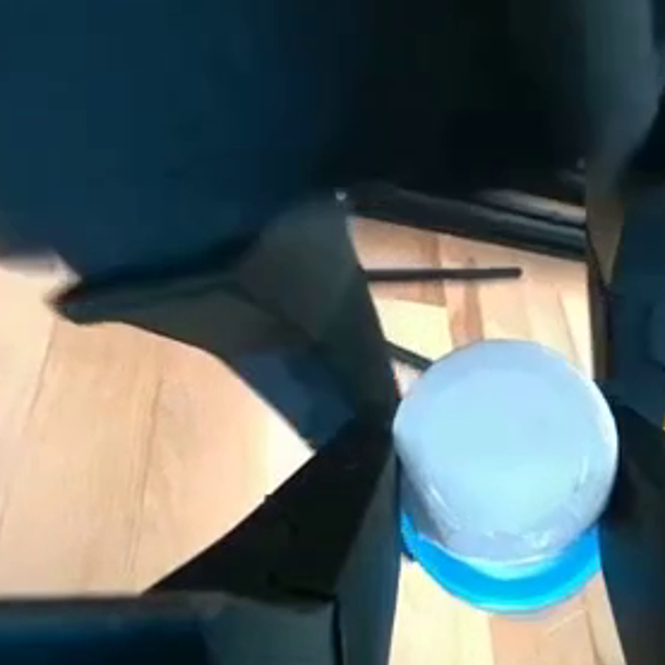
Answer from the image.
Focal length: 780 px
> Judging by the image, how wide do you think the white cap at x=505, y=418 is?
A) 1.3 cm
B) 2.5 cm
B) 2.5 cm
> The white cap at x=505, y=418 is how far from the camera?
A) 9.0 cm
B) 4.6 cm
A) 9.0 cm
